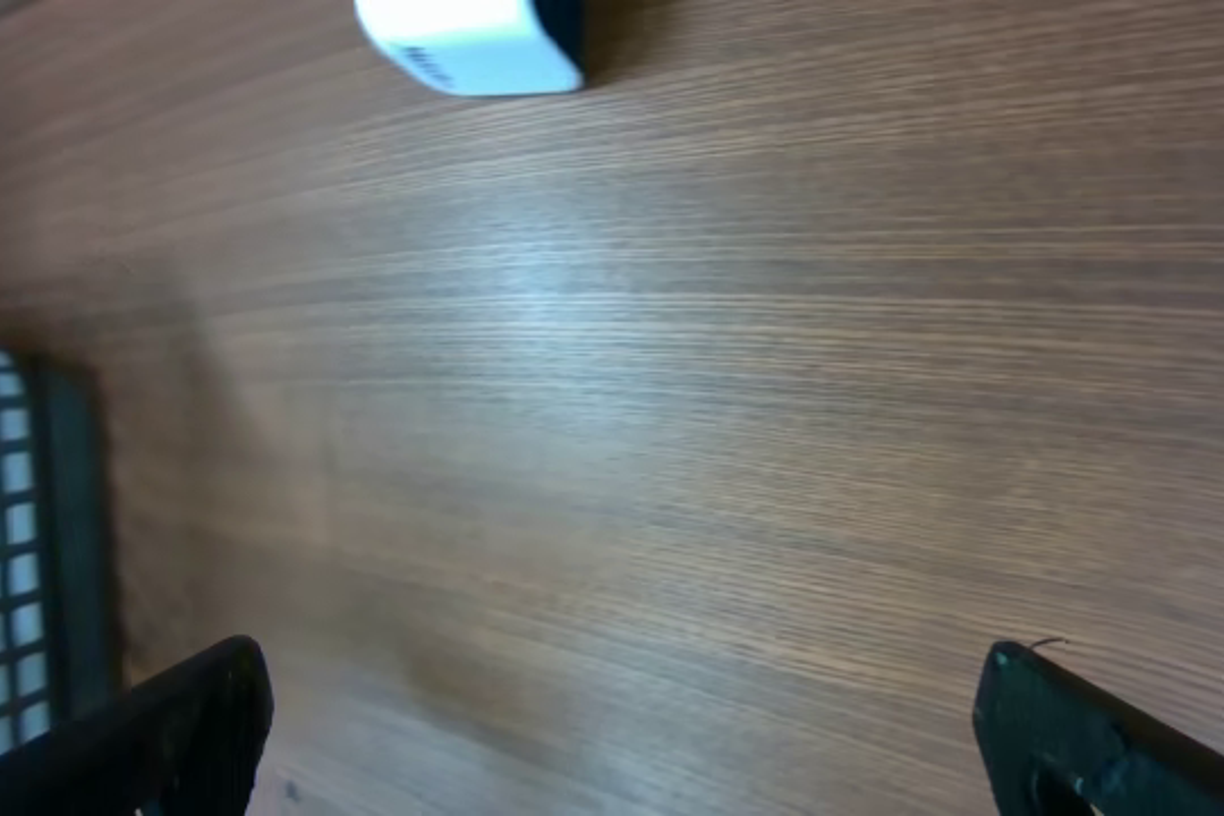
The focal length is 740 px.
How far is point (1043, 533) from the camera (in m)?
0.252
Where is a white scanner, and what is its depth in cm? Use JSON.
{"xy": [472, 41], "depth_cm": 29.9}
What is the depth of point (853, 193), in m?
0.278
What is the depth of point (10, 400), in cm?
50.6
